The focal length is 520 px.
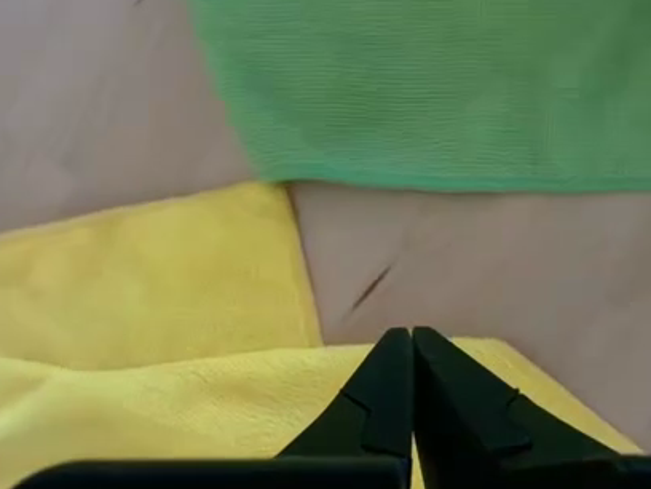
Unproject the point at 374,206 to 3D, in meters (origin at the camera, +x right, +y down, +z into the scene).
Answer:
(0.022, -0.017, 0.235)

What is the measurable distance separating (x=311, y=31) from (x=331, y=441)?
21.3 cm

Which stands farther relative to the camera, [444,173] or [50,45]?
[50,45]

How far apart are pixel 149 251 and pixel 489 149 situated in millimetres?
164

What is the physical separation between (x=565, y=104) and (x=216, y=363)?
19.6cm

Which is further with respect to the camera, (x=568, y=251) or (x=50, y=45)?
(x=50, y=45)

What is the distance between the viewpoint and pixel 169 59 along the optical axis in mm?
246

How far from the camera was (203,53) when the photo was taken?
0.800ft

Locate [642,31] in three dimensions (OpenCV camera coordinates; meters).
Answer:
(0.136, -0.092, 0.216)

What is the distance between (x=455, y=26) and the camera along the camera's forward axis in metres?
0.227

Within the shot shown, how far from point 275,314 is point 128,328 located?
72 mm

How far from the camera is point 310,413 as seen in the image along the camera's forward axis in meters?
0.237

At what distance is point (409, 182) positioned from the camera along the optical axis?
232mm

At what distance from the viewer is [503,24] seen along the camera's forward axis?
22.4cm

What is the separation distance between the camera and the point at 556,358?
0.742ft

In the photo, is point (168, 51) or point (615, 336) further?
point (168, 51)

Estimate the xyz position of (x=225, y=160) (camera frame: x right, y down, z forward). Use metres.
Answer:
(-0.046, -0.039, 0.244)

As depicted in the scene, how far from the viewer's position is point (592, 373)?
0.224 meters

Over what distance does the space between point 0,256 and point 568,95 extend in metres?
0.278

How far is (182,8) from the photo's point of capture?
0.802ft
